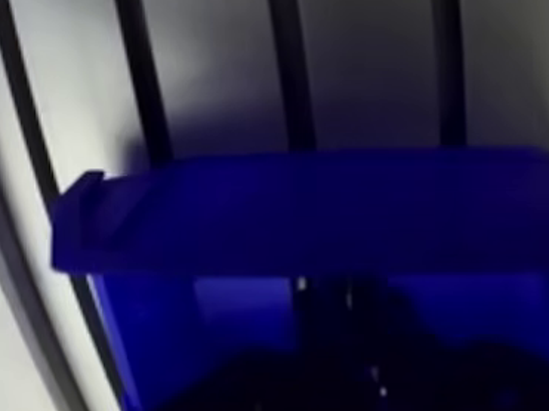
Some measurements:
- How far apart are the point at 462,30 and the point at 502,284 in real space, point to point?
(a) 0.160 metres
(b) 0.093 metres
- (b)
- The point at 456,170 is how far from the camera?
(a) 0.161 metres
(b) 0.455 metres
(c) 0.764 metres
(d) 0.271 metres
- (a)
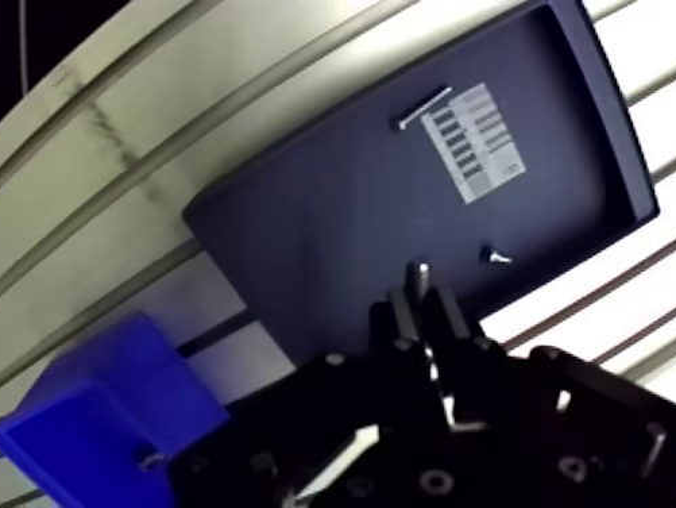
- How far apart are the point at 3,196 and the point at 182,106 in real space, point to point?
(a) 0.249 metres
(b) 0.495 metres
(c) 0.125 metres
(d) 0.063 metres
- (c)
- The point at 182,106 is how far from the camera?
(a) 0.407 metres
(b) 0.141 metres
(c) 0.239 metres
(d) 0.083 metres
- (c)
